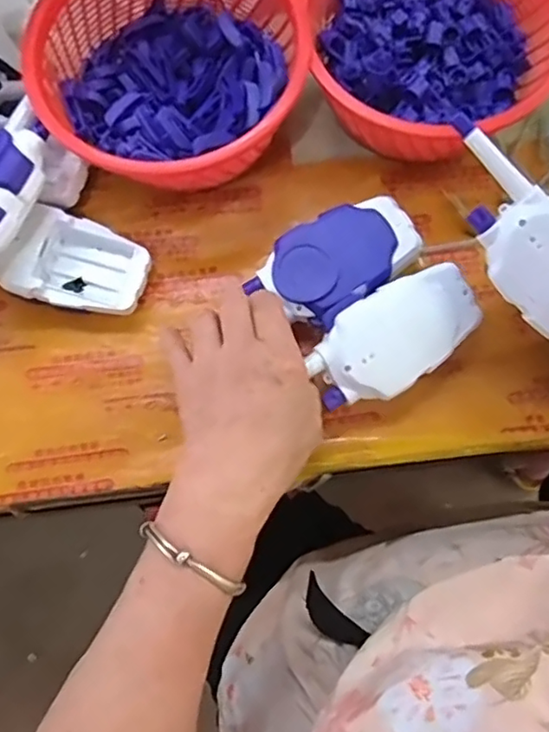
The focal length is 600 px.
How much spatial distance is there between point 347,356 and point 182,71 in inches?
10.03

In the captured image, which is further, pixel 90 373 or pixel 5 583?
pixel 5 583

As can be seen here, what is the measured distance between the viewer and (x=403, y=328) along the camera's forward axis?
0.388 m

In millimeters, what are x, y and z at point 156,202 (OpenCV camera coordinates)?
(-89, -123, 460)

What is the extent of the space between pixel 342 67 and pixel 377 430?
0.258 metres

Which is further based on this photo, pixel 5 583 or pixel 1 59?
pixel 5 583

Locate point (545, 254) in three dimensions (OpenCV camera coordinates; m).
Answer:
(0.159, -0.065, 0.351)

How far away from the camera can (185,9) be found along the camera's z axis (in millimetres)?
457

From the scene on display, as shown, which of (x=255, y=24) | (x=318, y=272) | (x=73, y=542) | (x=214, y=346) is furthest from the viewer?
(x=73, y=542)

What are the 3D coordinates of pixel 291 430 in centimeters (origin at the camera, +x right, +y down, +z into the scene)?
(1.0, 3.6, 33.8)

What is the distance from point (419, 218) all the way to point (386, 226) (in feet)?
0.175

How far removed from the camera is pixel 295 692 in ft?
1.264

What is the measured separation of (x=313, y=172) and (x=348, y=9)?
4.57 inches

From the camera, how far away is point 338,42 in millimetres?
436

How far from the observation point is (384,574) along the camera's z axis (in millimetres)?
409

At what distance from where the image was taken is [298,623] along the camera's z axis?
40.3 centimetres

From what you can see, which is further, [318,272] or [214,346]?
[318,272]

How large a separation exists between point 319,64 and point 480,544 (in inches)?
13.21

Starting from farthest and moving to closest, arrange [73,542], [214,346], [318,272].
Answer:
[73,542]
[318,272]
[214,346]

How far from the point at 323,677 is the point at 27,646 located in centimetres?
84.4

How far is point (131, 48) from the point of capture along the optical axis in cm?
44.9

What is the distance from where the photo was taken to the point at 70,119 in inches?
16.54

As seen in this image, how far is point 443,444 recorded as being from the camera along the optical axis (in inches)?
15.86
